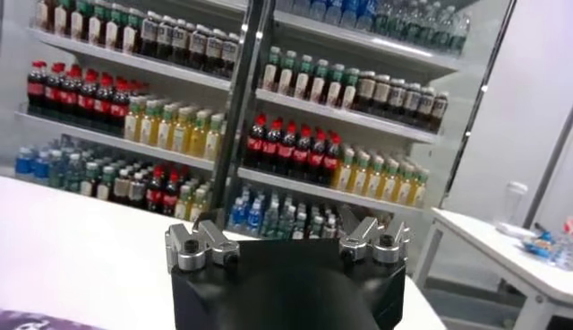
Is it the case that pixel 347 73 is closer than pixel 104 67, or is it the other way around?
pixel 347 73

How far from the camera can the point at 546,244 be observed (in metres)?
1.037

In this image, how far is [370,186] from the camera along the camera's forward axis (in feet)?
4.520

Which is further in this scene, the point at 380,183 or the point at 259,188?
the point at 259,188

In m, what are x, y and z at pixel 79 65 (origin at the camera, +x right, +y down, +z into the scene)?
(-1.107, -0.538, 1.547)

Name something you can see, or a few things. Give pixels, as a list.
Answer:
- shirt (27,320)

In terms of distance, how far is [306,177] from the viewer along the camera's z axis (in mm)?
1381

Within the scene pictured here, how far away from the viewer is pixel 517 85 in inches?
71.65

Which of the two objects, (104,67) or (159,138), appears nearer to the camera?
(159,138)

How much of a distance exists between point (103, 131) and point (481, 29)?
168.0 centimetres

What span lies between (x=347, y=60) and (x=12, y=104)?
1.530 metres

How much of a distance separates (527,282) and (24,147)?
6.573 ft

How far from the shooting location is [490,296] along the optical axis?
2.199 m

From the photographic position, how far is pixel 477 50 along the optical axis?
1232mm

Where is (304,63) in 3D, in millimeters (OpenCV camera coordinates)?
(66, -461, 1301)

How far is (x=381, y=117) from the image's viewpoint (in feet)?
4.453

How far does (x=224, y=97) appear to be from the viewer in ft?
5.070

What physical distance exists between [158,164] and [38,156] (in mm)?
507
